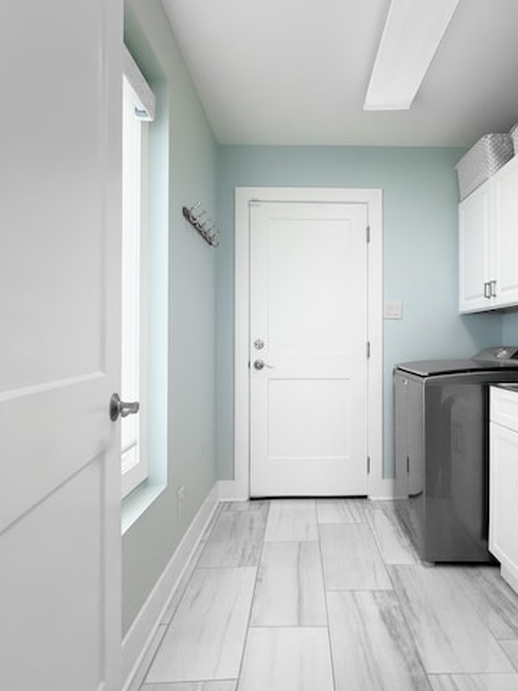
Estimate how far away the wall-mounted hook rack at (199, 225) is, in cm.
233.2
